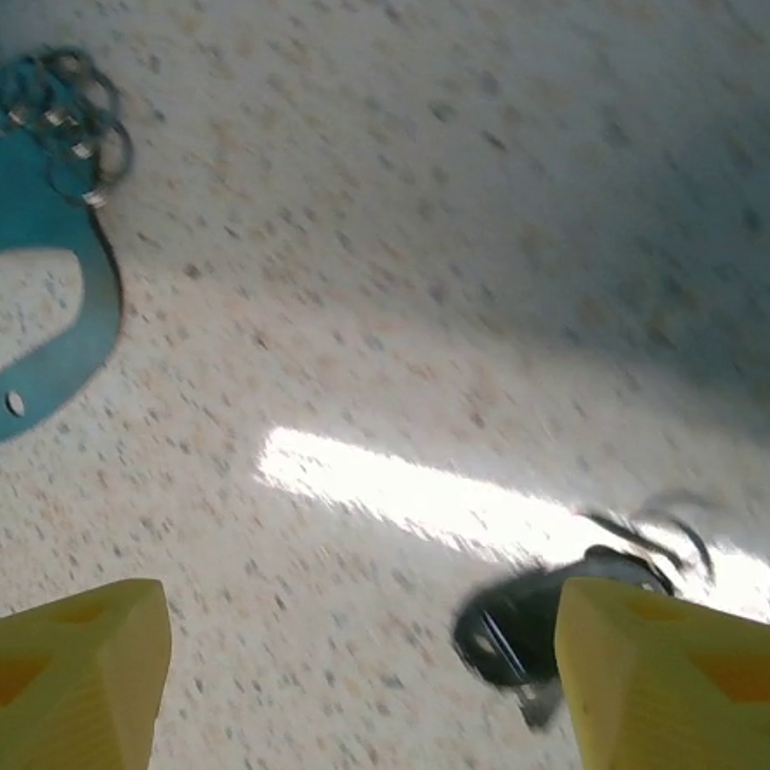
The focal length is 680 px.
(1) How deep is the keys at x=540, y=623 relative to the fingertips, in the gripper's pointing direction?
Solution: Looks like 3.2 cm.
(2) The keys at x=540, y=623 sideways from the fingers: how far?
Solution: 3.7 cm to the right, more or less.
